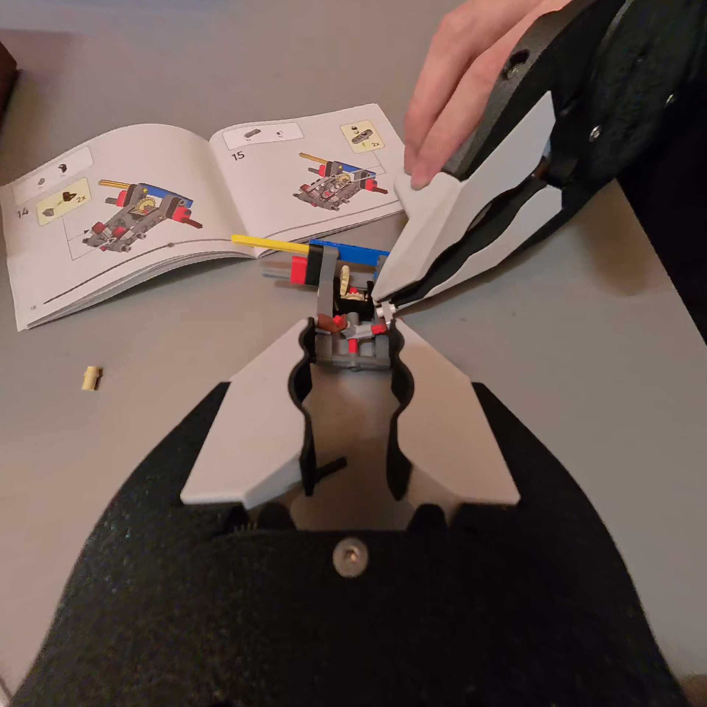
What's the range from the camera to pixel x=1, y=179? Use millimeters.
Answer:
187 mm
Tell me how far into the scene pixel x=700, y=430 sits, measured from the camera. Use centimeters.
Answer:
17.6 cm
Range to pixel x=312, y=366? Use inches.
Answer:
6.6 in
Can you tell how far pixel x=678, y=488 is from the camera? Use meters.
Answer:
0.164 m
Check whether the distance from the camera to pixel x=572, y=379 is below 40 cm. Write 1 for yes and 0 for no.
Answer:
1
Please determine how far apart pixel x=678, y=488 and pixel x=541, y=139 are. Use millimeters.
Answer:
197 mm
